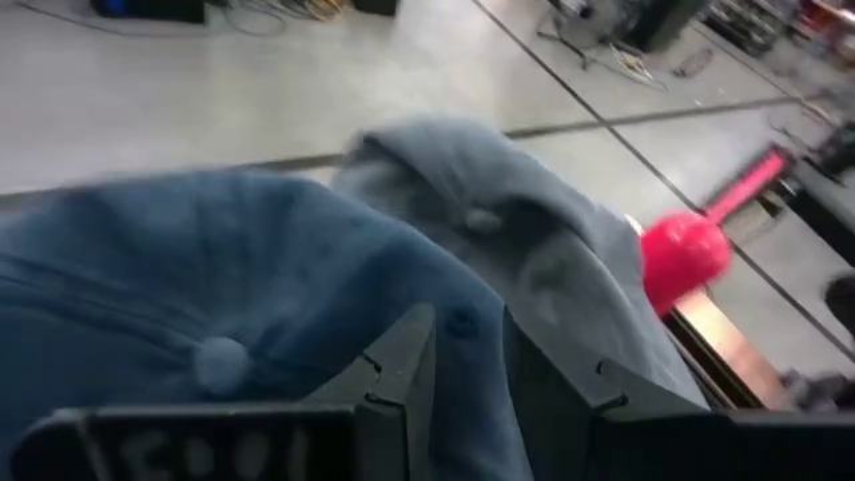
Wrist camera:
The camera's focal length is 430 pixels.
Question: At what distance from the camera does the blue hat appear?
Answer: About 13 cm.

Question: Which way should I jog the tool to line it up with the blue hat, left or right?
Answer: Left.

